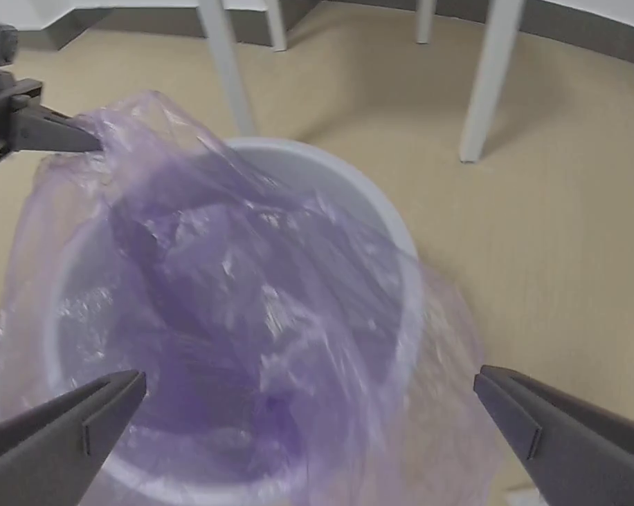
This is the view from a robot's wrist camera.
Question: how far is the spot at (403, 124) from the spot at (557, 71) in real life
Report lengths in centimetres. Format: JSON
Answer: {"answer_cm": 41.1}

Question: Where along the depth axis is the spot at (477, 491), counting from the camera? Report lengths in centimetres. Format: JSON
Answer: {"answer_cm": 31.8}

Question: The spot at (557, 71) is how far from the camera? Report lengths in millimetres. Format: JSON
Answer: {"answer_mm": 622}

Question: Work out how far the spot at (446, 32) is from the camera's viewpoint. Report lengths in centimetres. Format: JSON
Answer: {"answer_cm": 71.8}

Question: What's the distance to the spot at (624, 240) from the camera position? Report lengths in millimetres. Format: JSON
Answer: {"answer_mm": 430}

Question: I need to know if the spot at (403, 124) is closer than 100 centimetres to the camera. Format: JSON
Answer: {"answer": true}

